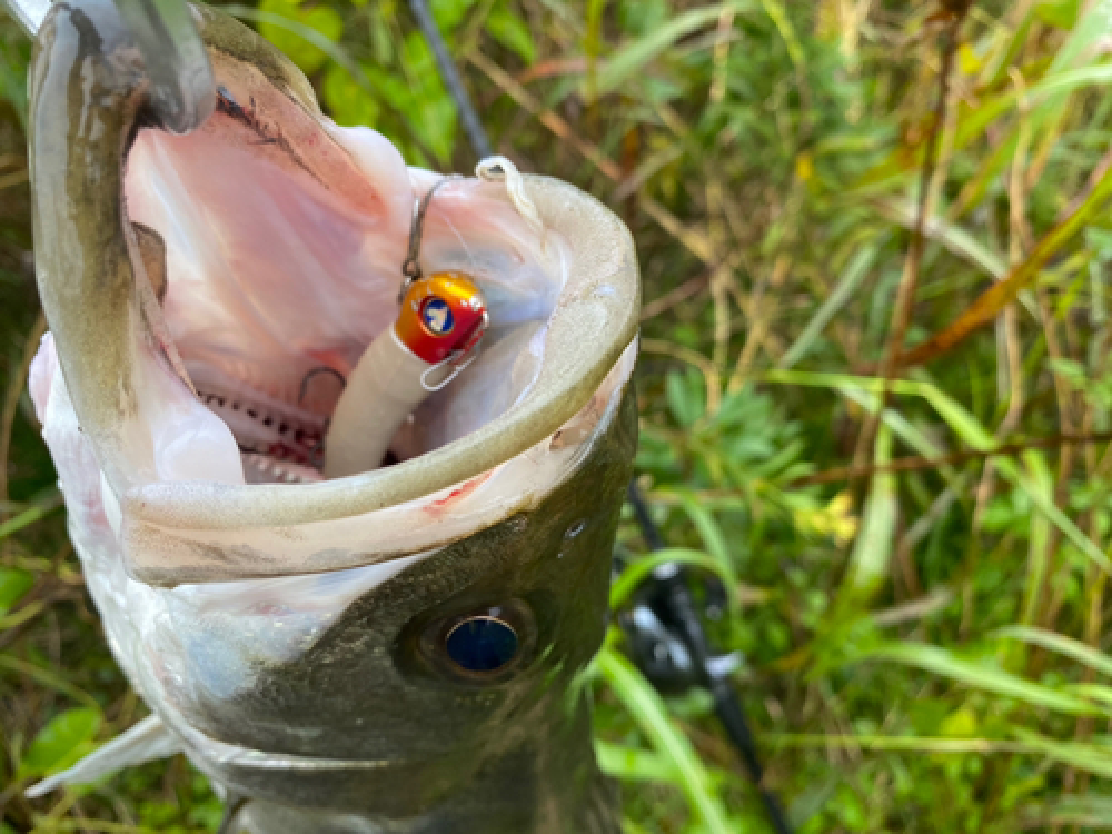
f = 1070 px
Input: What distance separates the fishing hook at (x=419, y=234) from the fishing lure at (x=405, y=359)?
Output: 0.025 metres
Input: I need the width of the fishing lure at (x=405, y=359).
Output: 0.017 metres
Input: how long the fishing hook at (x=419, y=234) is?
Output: 0.027 metres
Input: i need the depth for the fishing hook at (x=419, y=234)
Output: 0.216 metres
